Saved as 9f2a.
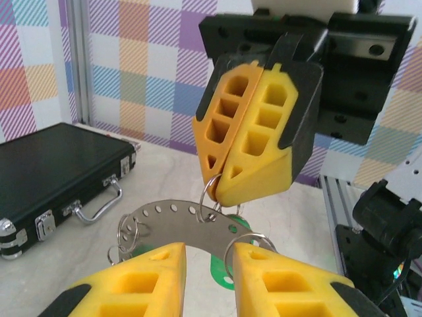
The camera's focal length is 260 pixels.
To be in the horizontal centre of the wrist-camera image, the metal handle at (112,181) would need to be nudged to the right.
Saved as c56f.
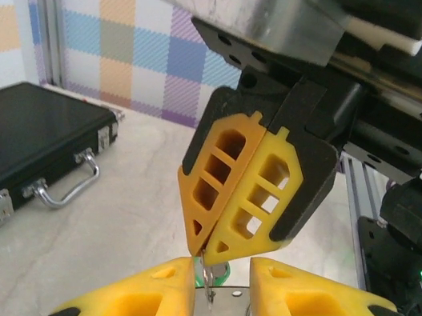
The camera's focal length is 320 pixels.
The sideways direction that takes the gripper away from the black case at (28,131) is right.
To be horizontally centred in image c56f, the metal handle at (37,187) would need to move right.
